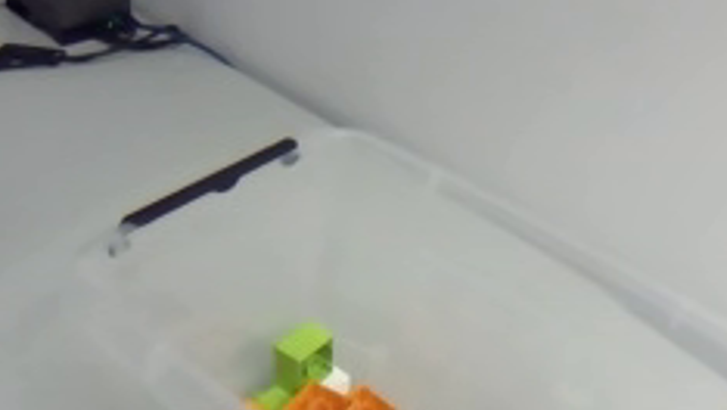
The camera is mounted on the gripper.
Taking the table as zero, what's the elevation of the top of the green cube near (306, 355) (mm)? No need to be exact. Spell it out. Sixty-eight millimetres
